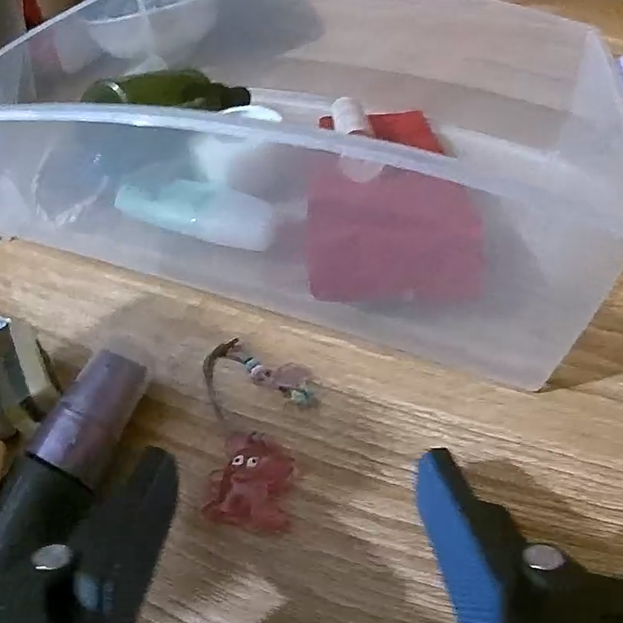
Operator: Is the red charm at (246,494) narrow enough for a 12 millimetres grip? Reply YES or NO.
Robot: NO.
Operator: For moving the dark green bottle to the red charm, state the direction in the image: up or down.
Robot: down
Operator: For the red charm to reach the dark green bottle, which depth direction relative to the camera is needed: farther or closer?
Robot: farther
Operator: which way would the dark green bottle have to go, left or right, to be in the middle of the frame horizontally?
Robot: right
